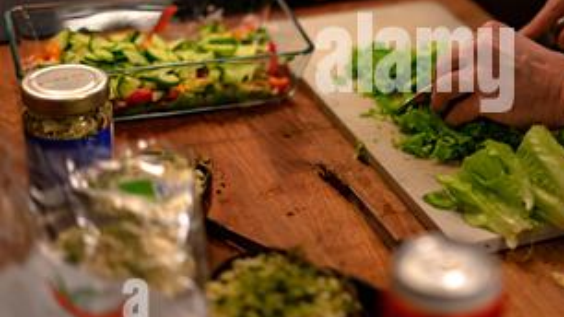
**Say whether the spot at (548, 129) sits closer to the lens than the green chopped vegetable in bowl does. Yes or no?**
No.

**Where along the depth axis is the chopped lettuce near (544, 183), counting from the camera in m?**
1.83 m.

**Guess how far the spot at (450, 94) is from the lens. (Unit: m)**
1.93 m.

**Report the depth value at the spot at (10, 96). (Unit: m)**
2.08 m.

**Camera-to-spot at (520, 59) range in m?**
1.89 m.

